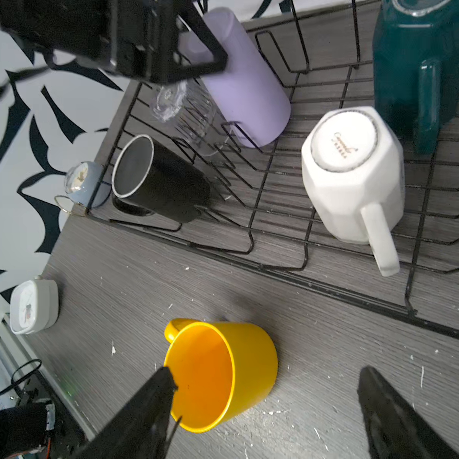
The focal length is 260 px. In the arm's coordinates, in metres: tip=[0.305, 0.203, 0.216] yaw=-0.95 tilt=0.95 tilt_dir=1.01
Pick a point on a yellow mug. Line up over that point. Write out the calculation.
Yellow mug: pixel (220, 360)
Spot straight below the gripper: (357, 354)
Gap right in the picture ≈ -0.154 m
Gap up in the picture ≈ -0.006 m
Picture right, in the arm's axes = (cos(yaw), sin(yaw)) = (cos(-0.95), sin(-0.95)) = (0.582, -0.813)
Picture up, in the arm's axes = (-sin(yaw), cos(yaw)) = (0.813, 0.582)
Move = gap right * picture right + gap up * picture up = -0.154 * (0.582, -0.813) + (-0.006) * (0.813, 0.582) = (-0.095, 0.122) m
Target = tip + move = (0.305, 0.203) + (-0.095, 0.122) = (0.210, 0.325) m
Distance to move = sqrt((-0.095)^2 + 0.122^2) = 0.155 m
Already lined up (within 0.02 m)? 0.155 >= 0.02, so no
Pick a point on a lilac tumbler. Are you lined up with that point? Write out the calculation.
Lilac tumbler: pixel (246, 91)
Spot straight below the gripper: (357, 354)
Gap right in the picture ≈ -0.065 m
Gap up in the picture ≈ 0.256 m
Picture right, in the arm's axes = (cos(yaw), sin(yaw)) = (cos(-0.95), sin(-0.95)) = (0.582, -0.813)
Picture up, in the arm's axes = (-sin(yaw), cos(yaw)) = (0.813, 0.582)
Move = gap right * picture right + gap up * picture up = -0.065 * (0.582, -0.813) + 0.256 * (0.813, 0.582) = (0.170, 0.202) m
Target = tip + move = (0.305, 0.203) + (0.170, 0.202) = (0.475, 0.405) m
Distance to move = sqrt(0.170^2 + 0.202^2) = 0.264 m
Lined up (within 0.02 m)? 0.264 >= 0.02, so no
